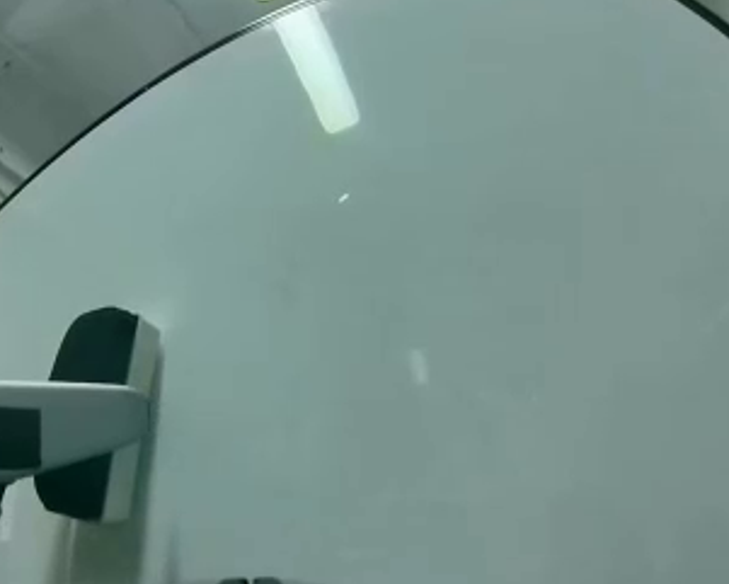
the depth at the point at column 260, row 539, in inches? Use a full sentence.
The point at column 260, row 539 has a depth from the camera of 4.5 in.
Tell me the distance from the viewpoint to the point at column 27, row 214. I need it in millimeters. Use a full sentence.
The depth of the point at column 27, row 214 is 355 mm.
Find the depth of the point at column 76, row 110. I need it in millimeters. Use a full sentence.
The estimated depth of the point at column 76, row 110 from the camera is 1757 mm.
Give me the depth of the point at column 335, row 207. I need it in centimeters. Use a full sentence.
In this image, the depth of the point at column 335, row 207 is roughly 19.5 cm.
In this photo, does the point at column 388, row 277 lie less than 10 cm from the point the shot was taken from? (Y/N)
N.
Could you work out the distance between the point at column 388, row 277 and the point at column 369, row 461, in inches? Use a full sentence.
In the real scene, the point at column 388, row 277 and the point at column 369, row 461 are separated by 3.1 in, point to point.
